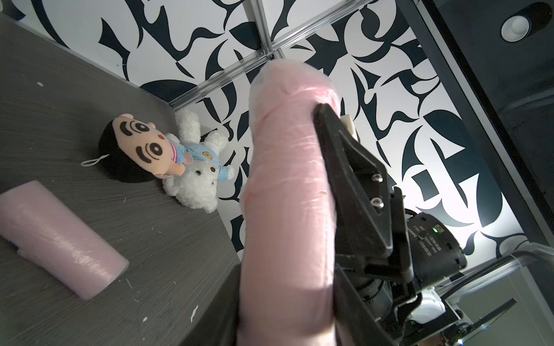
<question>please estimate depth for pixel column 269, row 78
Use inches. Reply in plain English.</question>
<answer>The distance between the lens and pixel column 269, row 78 is 4.1 inches.</answer>
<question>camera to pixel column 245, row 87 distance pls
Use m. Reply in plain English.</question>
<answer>Seen from the camera, pixel column 245, row 87 lies at a depth of 0.776 meters.</answer>
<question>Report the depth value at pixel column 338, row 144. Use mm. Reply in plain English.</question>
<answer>Pixel column 338, row 144 lies at roughly 95 millimeters from the camera.</answer>
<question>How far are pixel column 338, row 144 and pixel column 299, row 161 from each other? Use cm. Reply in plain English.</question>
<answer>The segment joining pixel column 338, row 144 and pixel column 299, row 161 has a length of 2.3 centimeters.</answer>
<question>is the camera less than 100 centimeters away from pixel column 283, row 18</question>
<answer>Yes.</answer>
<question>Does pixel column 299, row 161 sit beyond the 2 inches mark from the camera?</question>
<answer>Yes.</answer>
